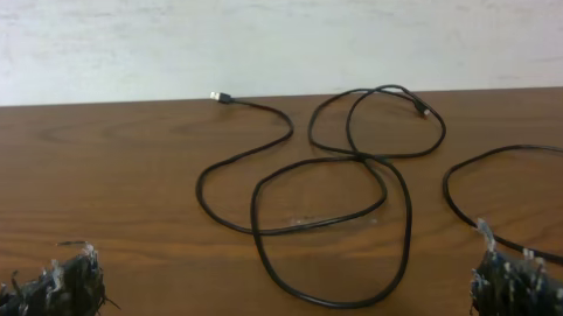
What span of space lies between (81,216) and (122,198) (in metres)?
0.042

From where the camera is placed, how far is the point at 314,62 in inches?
23.31

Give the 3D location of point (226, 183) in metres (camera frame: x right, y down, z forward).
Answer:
(-0.061, 0.028, 0.420)

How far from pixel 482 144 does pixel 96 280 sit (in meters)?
0.490

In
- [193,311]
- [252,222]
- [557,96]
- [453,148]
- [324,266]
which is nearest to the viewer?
[193,311]

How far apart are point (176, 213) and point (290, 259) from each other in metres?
0.128

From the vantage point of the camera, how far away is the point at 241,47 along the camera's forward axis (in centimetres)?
57.7

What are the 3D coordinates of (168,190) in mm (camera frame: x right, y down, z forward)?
(-123, 35, 412)

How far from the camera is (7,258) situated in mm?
332

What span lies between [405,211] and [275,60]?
32.7 cm

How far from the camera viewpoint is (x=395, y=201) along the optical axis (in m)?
0.387

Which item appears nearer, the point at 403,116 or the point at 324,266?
the point at 324,266

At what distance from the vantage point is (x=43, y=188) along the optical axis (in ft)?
1.384

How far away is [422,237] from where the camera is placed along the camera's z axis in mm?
342

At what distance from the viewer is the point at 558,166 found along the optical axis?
432mm

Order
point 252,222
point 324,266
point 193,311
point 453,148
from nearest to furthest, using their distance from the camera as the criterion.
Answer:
1. point 193,311
2. point 324,266
3. point 252,222
4. point 453,148

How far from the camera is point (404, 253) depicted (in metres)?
0.325

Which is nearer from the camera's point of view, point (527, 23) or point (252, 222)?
point (252, 222)

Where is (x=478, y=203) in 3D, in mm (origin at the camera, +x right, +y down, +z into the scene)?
(197, 45, 379)

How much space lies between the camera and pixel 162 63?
0.587 m

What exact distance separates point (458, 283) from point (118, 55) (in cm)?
54.6

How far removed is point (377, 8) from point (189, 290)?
464 mm
